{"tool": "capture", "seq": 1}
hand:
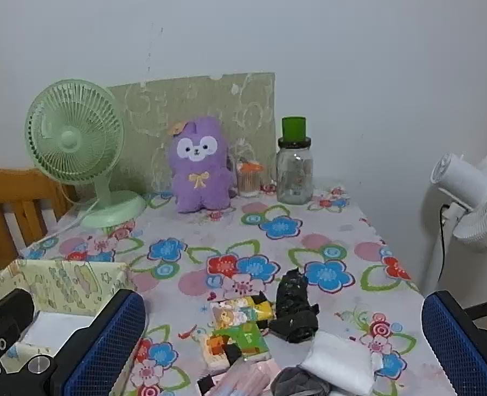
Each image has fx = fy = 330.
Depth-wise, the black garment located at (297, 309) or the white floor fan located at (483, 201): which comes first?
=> Looking at the black garment located at (297, 309) and the white floor fan located at (483, 201), the camera sits closer to the black garment.
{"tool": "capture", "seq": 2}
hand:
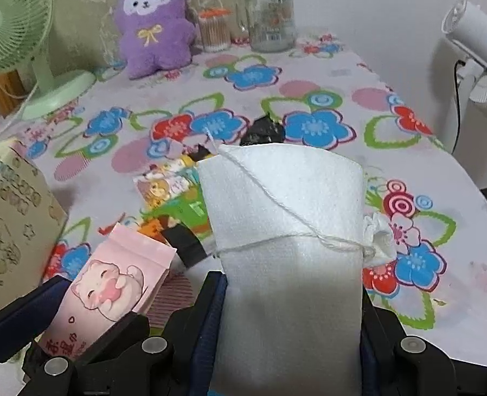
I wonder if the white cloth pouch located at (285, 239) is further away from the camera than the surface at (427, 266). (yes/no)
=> No
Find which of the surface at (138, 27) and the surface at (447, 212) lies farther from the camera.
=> Between the surface at (138, 27) and the surface at (447, 212), the object deeper in the scene is the surface at (138, 27).
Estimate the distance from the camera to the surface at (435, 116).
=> Looking through the camera, the surface at (435, 116) is about 80 cm away.
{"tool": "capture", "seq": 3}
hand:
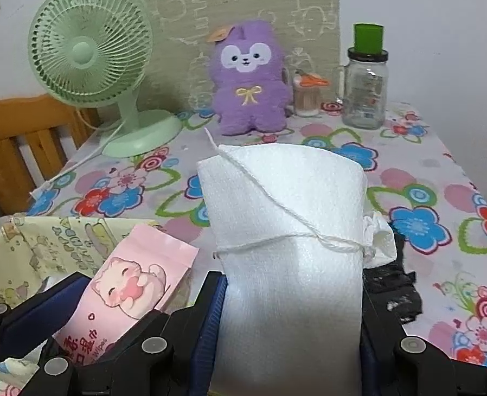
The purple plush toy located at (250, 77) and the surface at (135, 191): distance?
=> The actual distance between the purple plush toy located at (250, 77) and the surface at (135, 191) is close to 27 cm.
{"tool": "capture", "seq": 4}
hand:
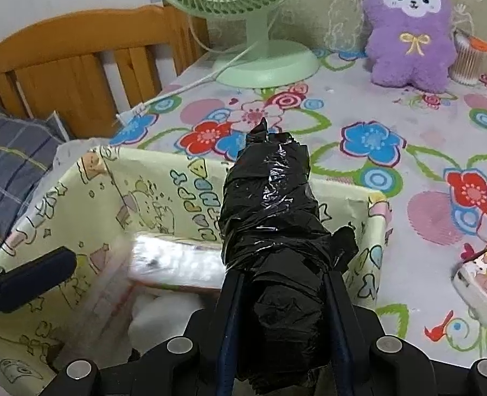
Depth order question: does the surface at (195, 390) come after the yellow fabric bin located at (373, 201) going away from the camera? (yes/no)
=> No
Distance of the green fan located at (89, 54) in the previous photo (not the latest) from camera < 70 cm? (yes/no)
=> Yes
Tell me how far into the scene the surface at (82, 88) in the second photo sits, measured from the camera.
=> The camera's distance to the surface at (82, 88) in the second photo comes out to 55 cm.
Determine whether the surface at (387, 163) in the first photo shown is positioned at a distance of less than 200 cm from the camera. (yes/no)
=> Yes
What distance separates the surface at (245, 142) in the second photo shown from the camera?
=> The camera is separated from the surface at (245, 142) in the second photo shown by 28 cm.
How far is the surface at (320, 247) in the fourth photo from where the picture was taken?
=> The z-distance from the camera to the surface at (320, 247) in the fourth photo is 12 cm.
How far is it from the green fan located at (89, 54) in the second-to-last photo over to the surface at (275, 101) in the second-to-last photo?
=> The Euclidean distance from the green fan located at (89, 54) in the second-to-last photo to the surface at (275, 101) in the second-to-last photo measures 32 cm.
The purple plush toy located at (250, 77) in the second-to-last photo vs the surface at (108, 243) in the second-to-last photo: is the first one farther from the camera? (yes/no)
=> Yes
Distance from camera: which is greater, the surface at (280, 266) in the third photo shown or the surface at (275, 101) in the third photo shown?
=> Of the surface at (280, 266) in the third photo shown and the surface at (275, 101) in the third photo shown, the more remote from the camera is the surface at (275, 101) in the third photo shown.
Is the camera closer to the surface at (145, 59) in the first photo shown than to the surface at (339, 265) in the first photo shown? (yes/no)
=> No
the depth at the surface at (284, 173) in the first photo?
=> Relative to the camera, the surface at (284, 173) in the first photo sits at a depth of 71 cm.
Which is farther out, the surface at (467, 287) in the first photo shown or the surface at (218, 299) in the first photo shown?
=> Comparing how far the surface at (467, 287) in the first photo shown and the surface at (218, 299) in the first photo shown are from the camera, the farther is the surface at (467, 287) in the first photo shown.
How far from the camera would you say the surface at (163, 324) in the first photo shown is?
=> From the lens, the surface at (163, 324) in the first photo shown is about 41 cm away.
